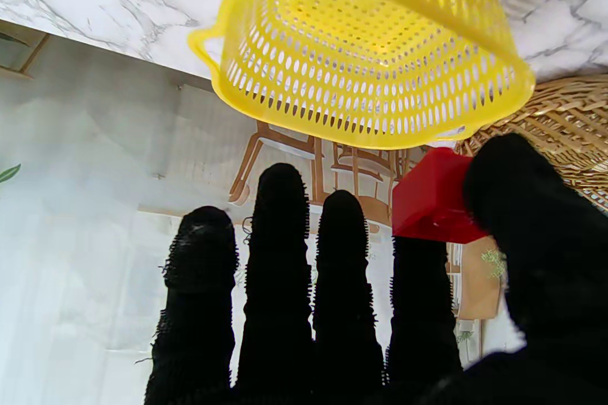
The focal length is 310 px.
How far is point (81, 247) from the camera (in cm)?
45.3
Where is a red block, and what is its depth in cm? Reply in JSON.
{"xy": [430, 217], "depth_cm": 9.4}
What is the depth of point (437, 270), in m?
0.114
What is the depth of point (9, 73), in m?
0.442
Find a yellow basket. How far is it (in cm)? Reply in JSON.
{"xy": [368, 73], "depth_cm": 25.6}
